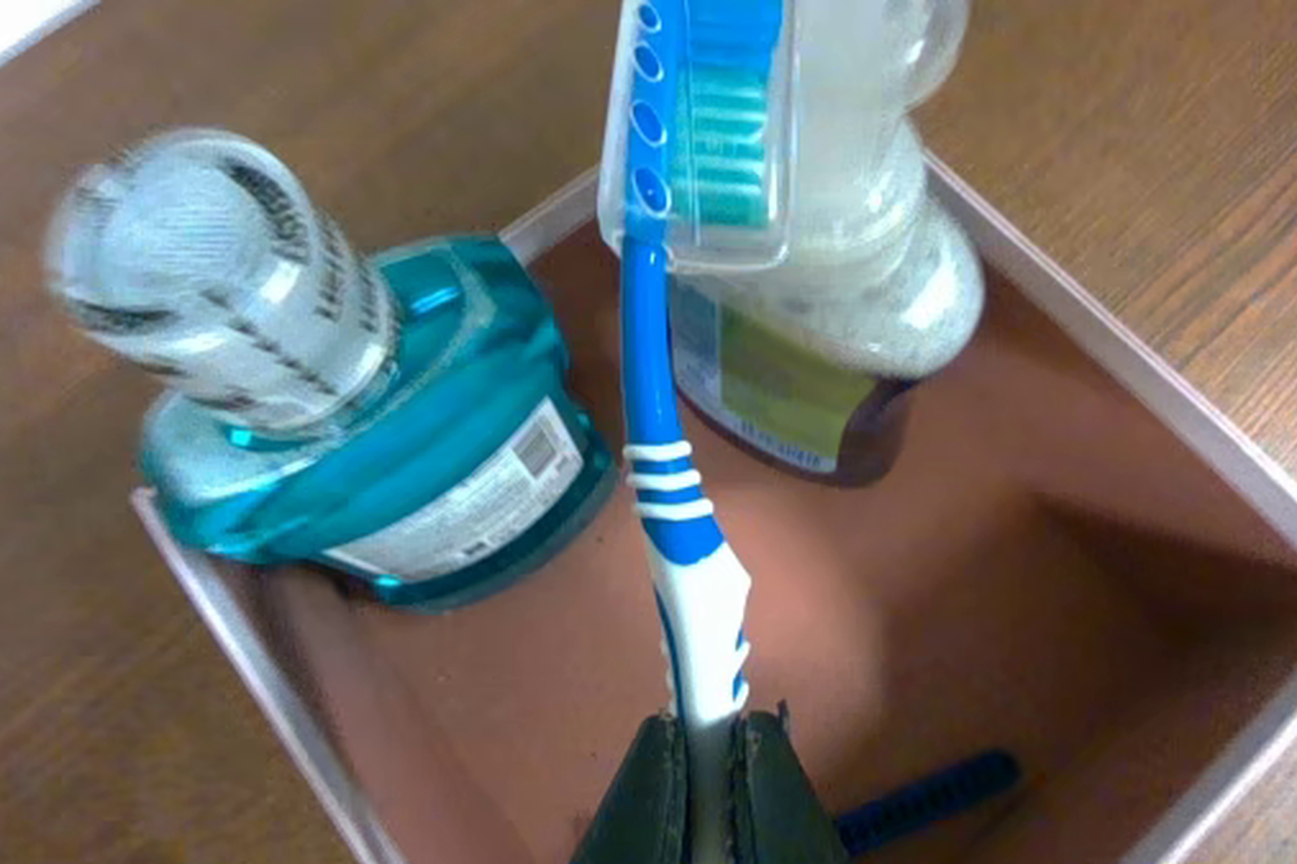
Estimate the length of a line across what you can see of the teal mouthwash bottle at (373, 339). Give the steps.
Actual span ≈ 7.1 cm
Endpoints: (142, 453), (522, 267)
Apparent span = √((522 − 142)² + (453 − 267)²) = 423 px
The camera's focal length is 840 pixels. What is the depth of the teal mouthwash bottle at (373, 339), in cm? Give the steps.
Distance = focal length × actual span ÷ apparent span = 840 × 7.1 ÷ 423 = 14.1 cm
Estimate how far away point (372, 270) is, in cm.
12.5
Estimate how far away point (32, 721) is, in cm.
25.5
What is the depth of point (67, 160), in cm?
31.7
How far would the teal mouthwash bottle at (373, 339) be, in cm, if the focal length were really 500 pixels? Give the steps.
Distance = focal length × actual span ÷ apparent span = 500 × 7.1 ÷ 423 = 8.4 cm
